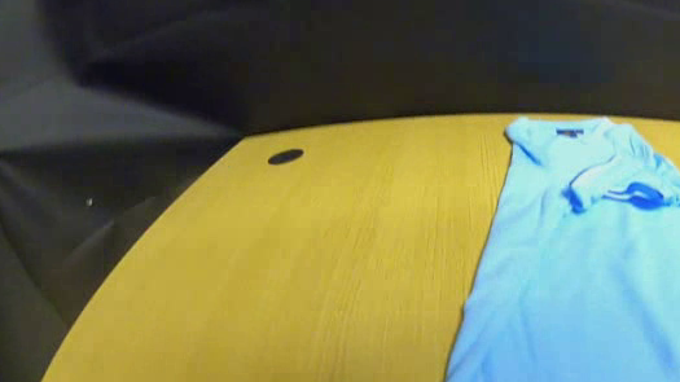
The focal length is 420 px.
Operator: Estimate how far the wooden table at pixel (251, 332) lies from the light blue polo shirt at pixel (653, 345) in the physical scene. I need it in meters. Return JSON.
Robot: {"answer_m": 0.281}
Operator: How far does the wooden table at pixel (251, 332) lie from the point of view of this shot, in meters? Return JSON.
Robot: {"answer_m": 0.295}
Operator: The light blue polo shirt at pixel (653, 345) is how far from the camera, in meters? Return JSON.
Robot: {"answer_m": 0.185}
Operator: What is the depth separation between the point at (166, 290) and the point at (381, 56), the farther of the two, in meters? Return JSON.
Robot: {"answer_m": 0.239}
